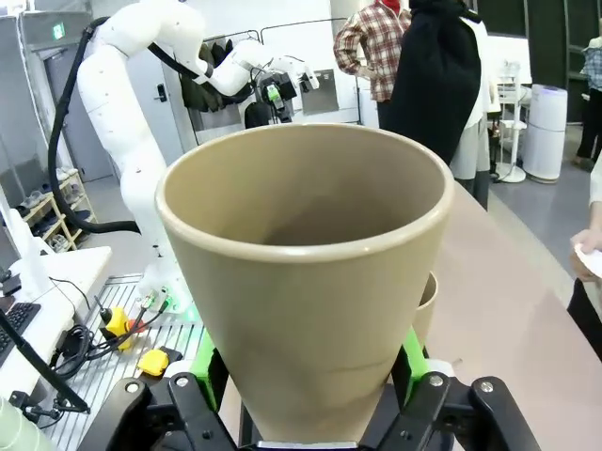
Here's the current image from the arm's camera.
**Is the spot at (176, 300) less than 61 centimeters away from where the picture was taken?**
No

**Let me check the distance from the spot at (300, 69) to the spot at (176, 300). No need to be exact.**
66 centimeters

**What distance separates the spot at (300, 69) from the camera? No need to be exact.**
81 centimeters

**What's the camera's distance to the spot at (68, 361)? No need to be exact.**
65 centimeters

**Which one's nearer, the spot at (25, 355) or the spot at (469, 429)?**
The spot at (469, 429)

